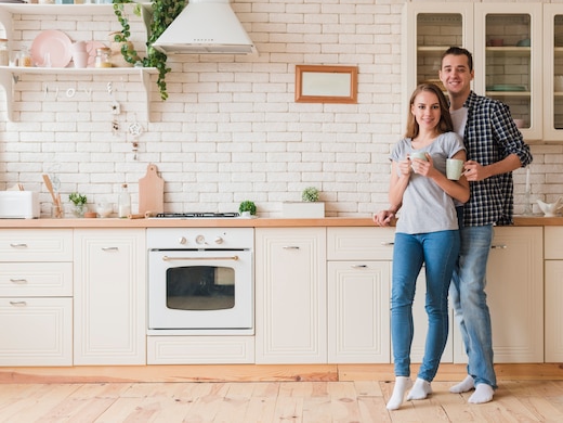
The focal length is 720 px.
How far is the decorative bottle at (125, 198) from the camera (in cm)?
410.2
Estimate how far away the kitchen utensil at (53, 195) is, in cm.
410.2
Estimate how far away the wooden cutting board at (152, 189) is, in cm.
416.8
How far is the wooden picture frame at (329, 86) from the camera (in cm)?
424.6
